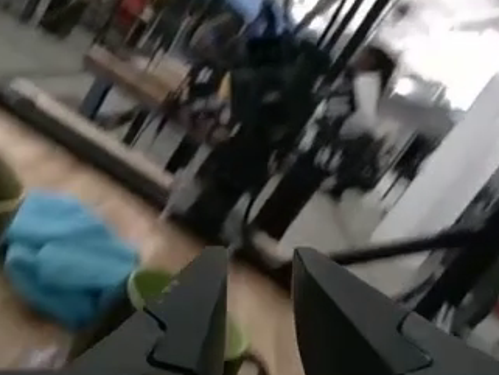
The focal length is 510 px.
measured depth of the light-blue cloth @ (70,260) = 412 mm.
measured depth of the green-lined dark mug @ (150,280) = 334 mm.
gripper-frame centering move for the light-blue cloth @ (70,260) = Left 134 mm; down 144 mm.
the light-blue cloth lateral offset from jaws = Left 134 mm.
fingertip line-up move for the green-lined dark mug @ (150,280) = Left 58 mm; down 118 mm.
